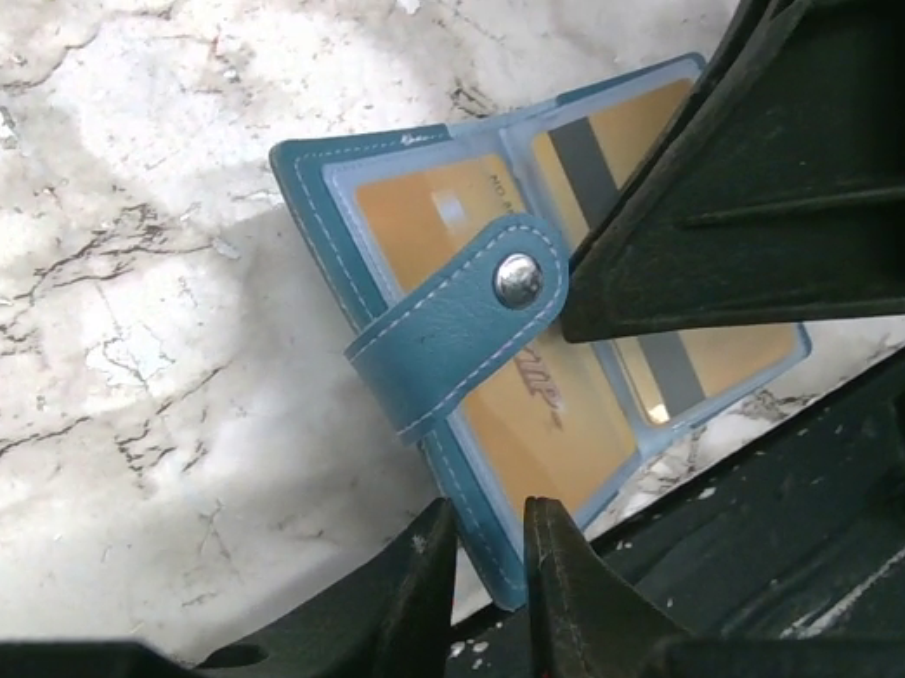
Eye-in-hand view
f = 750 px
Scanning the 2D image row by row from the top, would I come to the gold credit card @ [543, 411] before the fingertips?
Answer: Yes.
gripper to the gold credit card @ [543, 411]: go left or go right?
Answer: Right.
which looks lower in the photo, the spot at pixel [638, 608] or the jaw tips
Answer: The spot at pixel [638, 608].
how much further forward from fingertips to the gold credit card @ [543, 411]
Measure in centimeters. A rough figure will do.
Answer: About 3 cm.
